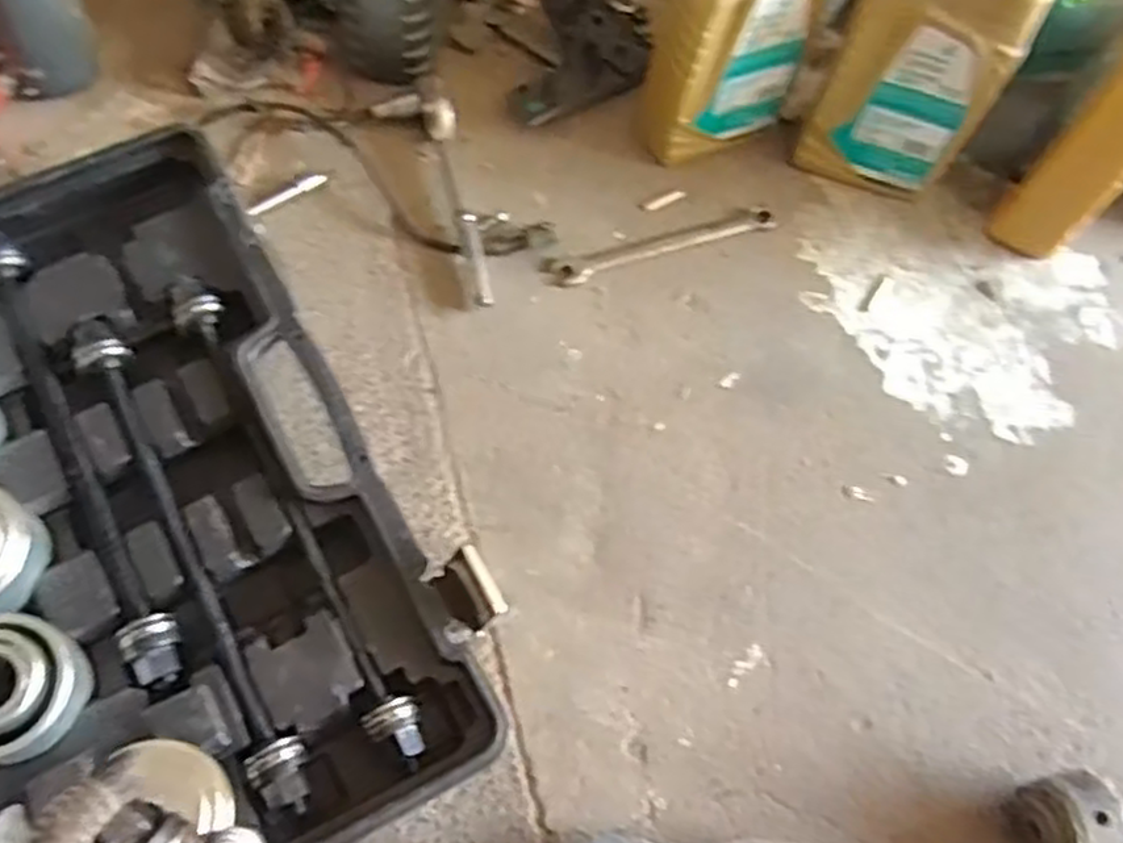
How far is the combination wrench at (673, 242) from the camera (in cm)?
73.1
